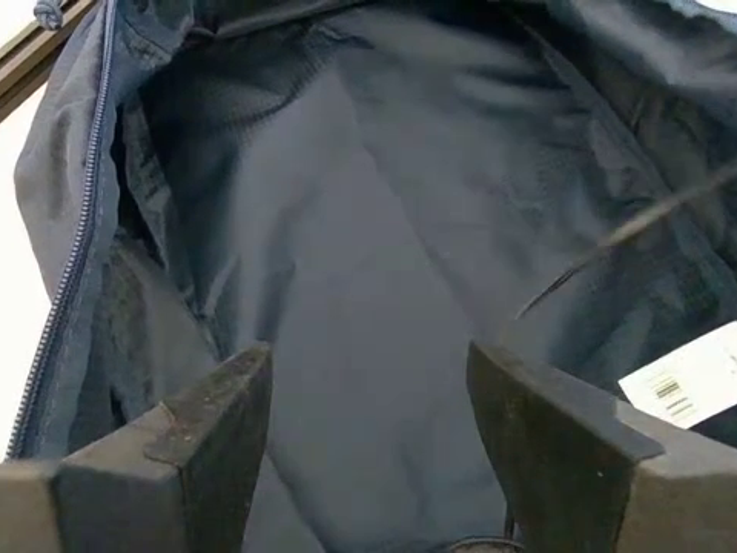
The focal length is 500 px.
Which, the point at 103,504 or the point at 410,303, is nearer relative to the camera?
the point at 103,504

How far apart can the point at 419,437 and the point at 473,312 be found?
2.55 inches

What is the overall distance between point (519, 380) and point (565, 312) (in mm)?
177

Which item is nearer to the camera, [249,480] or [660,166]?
[249,480]

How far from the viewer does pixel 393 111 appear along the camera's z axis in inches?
11.43

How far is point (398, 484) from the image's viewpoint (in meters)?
0.217

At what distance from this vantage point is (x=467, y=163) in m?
0.279

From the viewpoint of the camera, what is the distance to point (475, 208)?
268 mm

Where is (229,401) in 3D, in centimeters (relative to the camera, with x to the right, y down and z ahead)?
(-2.1, 1.9, 7.2)

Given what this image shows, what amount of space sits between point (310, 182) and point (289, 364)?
0.100 metres

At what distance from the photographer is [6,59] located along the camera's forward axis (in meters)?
0.287

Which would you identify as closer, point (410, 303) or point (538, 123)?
point (410, 303)

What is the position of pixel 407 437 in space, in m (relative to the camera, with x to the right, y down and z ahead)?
(0.017, 0.072, 0.224)

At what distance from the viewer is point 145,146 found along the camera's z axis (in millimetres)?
272

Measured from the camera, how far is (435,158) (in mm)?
279

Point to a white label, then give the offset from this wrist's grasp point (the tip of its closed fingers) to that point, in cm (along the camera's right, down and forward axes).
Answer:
(705, 377), offset (15.3, 2.6, 12.9)

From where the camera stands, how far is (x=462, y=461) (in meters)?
0.220

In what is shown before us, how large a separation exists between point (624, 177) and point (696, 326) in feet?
0.274
